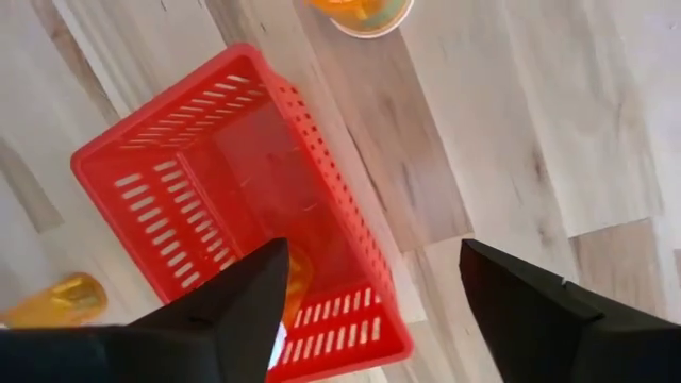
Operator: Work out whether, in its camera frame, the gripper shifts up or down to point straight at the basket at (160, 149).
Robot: Up.
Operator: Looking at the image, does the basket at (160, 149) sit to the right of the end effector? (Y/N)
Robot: N.
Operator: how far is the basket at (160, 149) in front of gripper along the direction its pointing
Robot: 9.3 cm.
